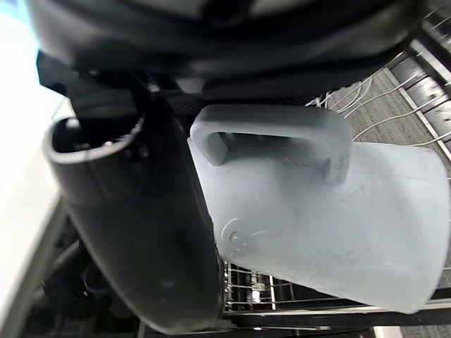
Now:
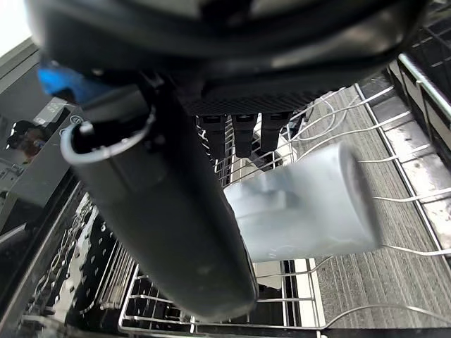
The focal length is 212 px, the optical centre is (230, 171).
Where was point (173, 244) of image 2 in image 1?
on the gripper
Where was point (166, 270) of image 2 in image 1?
on the gripper
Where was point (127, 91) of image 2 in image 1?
on the gripper
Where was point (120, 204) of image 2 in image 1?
on the gripper
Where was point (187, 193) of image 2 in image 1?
on the gripper
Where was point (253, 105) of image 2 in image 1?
on the gripper
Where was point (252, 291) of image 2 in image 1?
on the gripper
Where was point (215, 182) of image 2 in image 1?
on the gripper
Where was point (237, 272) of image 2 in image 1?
on the gripper
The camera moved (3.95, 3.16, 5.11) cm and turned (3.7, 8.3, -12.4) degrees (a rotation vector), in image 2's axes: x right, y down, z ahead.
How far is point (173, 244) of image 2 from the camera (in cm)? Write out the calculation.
Same point in image 1: it moves with the camera, so can't triangulate
Depth ≈ 6.2 cm
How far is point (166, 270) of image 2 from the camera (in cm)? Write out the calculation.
Same point in image 1: it moves with the camera, so can't triangulate
Depth ≈ 6.7 cm
